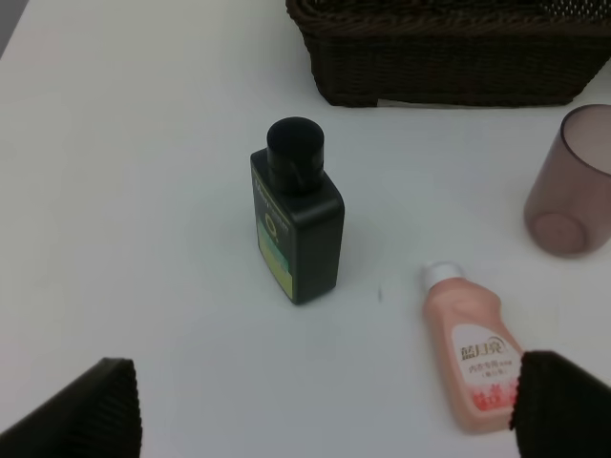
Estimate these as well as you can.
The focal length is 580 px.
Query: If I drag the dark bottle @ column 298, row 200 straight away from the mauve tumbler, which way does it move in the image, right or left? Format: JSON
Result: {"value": "left"}
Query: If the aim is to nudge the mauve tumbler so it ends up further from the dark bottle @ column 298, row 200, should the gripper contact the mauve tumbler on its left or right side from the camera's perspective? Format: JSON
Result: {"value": "left"}
